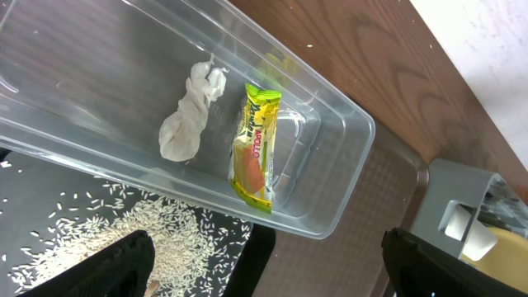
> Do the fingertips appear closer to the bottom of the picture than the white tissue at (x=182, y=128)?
Yes
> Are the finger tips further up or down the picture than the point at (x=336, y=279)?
Up
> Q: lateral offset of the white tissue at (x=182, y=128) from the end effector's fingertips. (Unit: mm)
left: 76
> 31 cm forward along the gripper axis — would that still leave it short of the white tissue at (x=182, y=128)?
No
